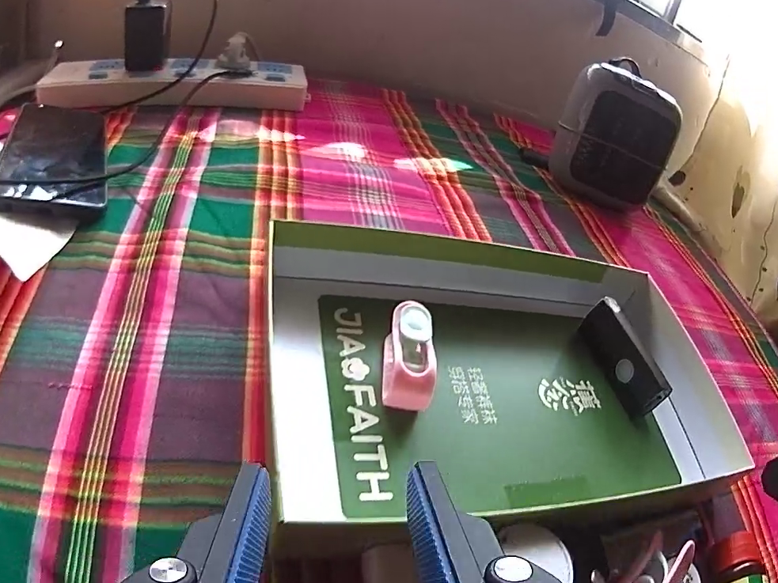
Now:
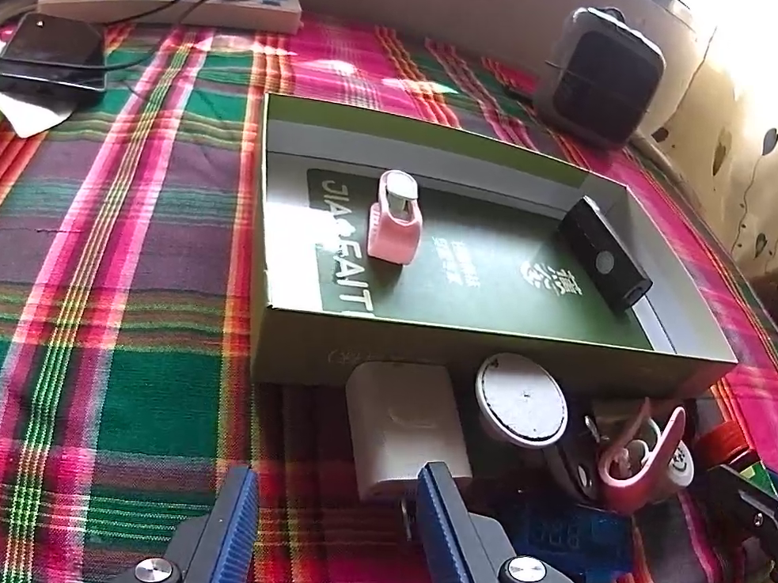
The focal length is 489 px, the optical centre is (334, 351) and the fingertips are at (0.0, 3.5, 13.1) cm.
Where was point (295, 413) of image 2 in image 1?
out of view
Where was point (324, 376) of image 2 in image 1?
[339, 549]
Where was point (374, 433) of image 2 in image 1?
out of view
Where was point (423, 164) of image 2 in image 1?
[437, 278]
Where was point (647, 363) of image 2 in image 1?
[660, 498]
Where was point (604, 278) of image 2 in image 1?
[623, 386]
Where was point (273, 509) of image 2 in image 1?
out of view
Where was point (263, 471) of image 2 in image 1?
out of view
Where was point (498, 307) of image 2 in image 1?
[514, 445]
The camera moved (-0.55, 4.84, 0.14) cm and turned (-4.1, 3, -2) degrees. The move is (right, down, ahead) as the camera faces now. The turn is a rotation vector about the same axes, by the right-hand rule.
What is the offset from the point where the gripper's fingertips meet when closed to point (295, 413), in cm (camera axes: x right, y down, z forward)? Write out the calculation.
Same point in image 1: out of view, so can't triangulate
Depth ≈ 15.6 cm
Right of the camera = (x - centre x) · depth / focal length = (295 - 334) · 15.6 / 489 = -1.2 cm
Down from the camera = (y - centre y) · depth / focal length = (413 - 351) · 15.6 / 489 = 2.0 cm
Offset = (right, down, depth) - fingertips = (-1.2, 2.0, 15.6) - (0.0, 3.5, 13.1) = (-1.2, -1.5, 2.5) cm
Between the fingers? no
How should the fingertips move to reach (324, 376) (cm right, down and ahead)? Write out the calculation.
Same point in image 1: (339, 549)
Lens distortion: too large to triangulate
Depth ≈ 15.9 cm
Right of the camera = (x - centre x) · depth / focal length = (324 - 334) · 15.9 / 489 = -0.3 cm
Down from the camera = (y - centre y) · depth / focal length = (376 - 351) · 15.9 / 489 = 0.8 cm
Offset = (right, down, depth) - fingertips = (-0.3, 0.8, 15.9) - (0.0, 3.5, 13.1) = (-0.3, -2.7, 2.8) cm
Between the fingers? no
